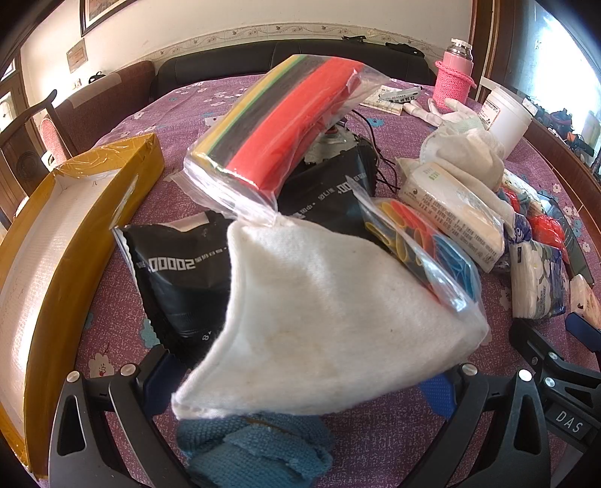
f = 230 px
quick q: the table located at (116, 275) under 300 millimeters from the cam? yes
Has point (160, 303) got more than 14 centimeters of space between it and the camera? no
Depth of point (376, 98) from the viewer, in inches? 13.5 inches
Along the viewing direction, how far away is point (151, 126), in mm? 297 millimeters
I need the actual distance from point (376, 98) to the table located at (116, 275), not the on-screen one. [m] 0.462 meters
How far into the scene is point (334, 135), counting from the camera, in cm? 12.5 centimeters
